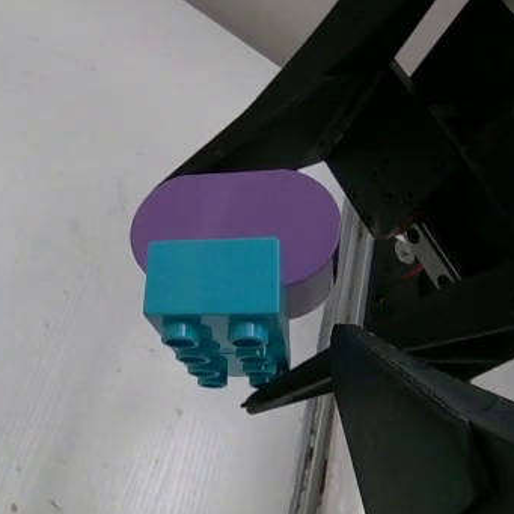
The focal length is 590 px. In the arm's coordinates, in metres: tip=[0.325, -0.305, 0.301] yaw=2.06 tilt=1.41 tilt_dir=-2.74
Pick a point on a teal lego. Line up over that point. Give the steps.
Teal lego: at (213, 290)
Where the gripper would land: (153, 336)
Gap right in the image ≈ 0.005 m
Gap up in the image ≈ 0.004 m
Image right, in the arm's axes = (cos(yaw), sin(yaw)) = (cos(2.06), sin(2.06)) = (-0.470, 0.883)
Image up, in the arm's axes = (-sin(yaw), cos(yaw)) = (-0.883, -0.470)
Move = gap right × image right + gap up × image up = 0.005 × (-0.470, 0.883) + 0.004 × (-0.883, -0.470) = (-0.006, 0.003) m
Target = tip + move = (0.325, -0.305) + (-0.006, 0.003) = (0.319, -0.302) m
Distance to move = √((-0.006)² + 0.003²) = 0.007 m
Lined up to begin with (within 0.02 m)? 0.007 < 0.02, so yes
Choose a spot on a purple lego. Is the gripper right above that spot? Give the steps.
Purple lego: at (284, 204)
Where the gripper would land: (153, 336)
Gap right in the image ≈ 0.037 m
Gap up in the image ≈ 0.045 m
Image right, in the arm's axes = (cos(yaw), sin(yaw)) = (cos(2.06), sin(2.06)) = (-0.470, 0.883)
Image up, in the arm's axes = (-sin(yaw), cos(yaw)) = (-0.883, -0.470)
Move = gap right × image right + gap up × image up = 0.037 × (-0.470, 0.883) + 0.045 × (-0.883, -0.470) = (-0.057, 0.012) m
Target = tip + move = (0.325, -0.305) + (-0.057, 0.012) = (0.268, -0.293) m
Distance to move = √((-0.057)² + 0.012²) = 0.058 m
Lined up (within 0.02 m)? 0.058 ≥ 0.02, so no
